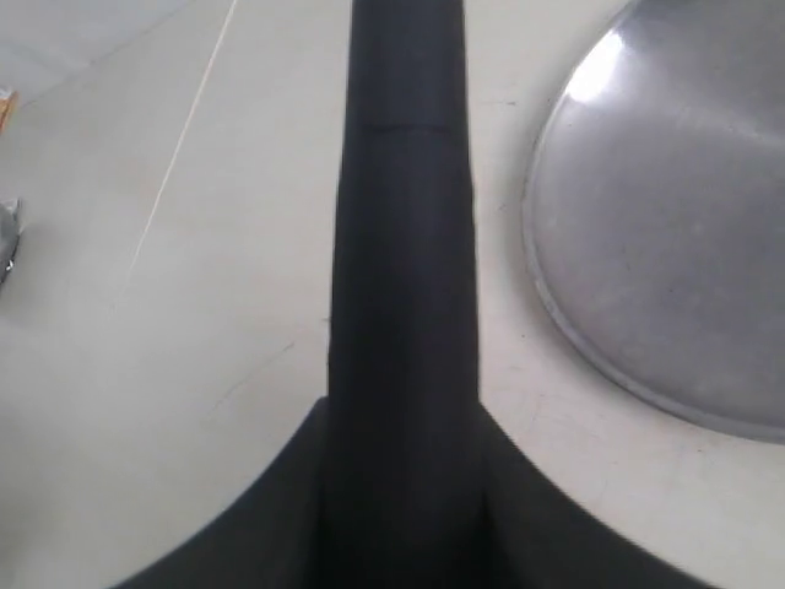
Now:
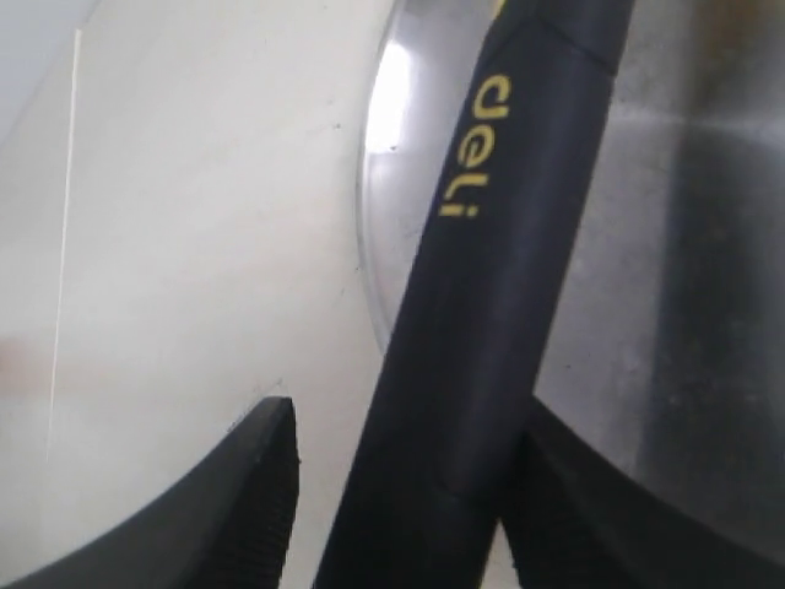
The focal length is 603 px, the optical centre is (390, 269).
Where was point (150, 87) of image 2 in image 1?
[320, 42]
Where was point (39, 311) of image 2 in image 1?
[133, 202]
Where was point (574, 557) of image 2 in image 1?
on the gripper
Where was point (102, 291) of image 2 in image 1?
[218, 195]
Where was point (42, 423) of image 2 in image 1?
[111, 296]
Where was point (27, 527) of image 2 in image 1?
[65, 382]
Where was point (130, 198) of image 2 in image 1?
[273, 125]
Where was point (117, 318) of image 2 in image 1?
[230, 218]
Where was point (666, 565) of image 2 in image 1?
on the gripper
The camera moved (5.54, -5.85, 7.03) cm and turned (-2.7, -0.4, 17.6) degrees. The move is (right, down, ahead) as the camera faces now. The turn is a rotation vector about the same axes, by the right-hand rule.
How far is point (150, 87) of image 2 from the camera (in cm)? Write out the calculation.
In image 1: (320, 42)
Lens distortion: small
With the camera's turn undone = (320, 42) rotated by (2.7, 0.4, -17.6) degrees = (252, 42)
Parallax in x = 252 - 150 = 102 px
Pixels from centre = 252 - 390 = -138 px
Depth = (focal length × move right - pixels from centre × move ahead) / parallax = (603 × 5.54 - (-138) × 7.03) / 102 = (3340.62 - (-970.14)) / 102 = 4310.76 / 102 = 42.3 cm
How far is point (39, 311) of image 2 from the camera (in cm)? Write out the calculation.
In image 1: (133, 202)
Lens distortion: small
With the camera's turn undone = (133, 202) rotated by (2.7, 0.4, -17.6) degrees = (125, 254)
Parallax in x = 125 - 39 = 86 px
Pixels from centre = 125 - 390 = -265 px
Depth = (focal length × move right - pixels from centre × move ahead) / parallax = (603 × 5.54 - (-265) × 7.03) / 86 = (3340.62 - (-1862.95)) / 86 = 5203.57 / 86 = 60.5 cm
